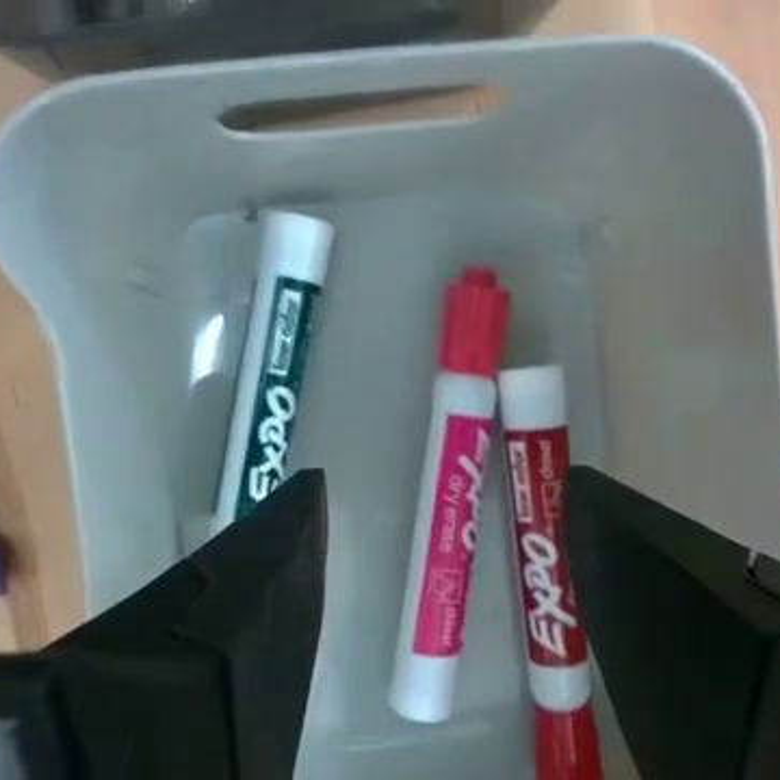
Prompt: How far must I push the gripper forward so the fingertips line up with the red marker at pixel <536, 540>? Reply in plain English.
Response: Depth-wise, along the approach, the red marker at pixel <536, 540> lies in front of the fingers by 0.07 m.

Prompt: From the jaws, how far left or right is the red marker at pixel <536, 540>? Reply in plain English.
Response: I need to move sideways to line up with the red marker at pixel <536, 540>, and the move is 0.03 m to the right.

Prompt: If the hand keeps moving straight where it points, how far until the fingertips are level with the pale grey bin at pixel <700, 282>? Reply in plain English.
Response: The remaining forward travel before the fingers are even with the pale grey bin at pixel <700, 282> is 0.05 m.

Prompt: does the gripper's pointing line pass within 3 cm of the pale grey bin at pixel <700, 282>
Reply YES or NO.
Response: NO

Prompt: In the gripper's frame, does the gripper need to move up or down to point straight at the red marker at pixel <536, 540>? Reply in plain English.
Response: To aim directly at the red marker at pixel <536, 540>, the end effector must shift, in its own frame, down.

